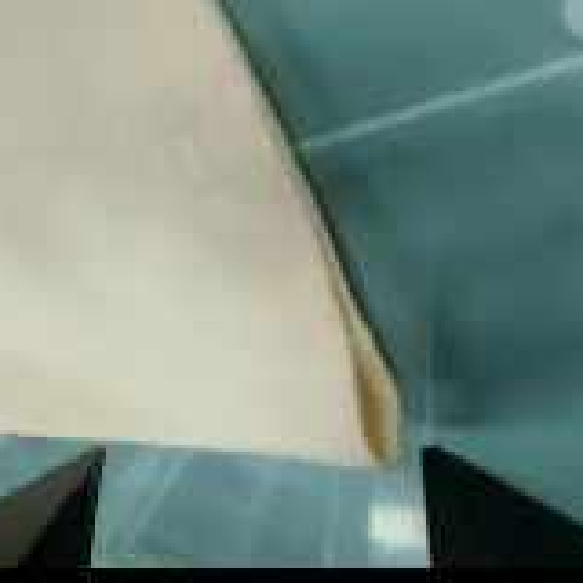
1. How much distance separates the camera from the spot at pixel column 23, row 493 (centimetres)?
The distance from the camera to the spot at pixel column 23, row 493 is 16.1 cm.
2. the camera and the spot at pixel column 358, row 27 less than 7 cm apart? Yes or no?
No
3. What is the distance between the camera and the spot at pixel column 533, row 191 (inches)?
The z-distance from the camera to the spot at pixel column 533, row 191 is 5.9 in.
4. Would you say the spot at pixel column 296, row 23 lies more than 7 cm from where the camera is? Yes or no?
Yes
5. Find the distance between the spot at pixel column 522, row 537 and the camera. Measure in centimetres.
The spot at pixel column 522, row 537 appears at a camera distance of 14.6 cm.
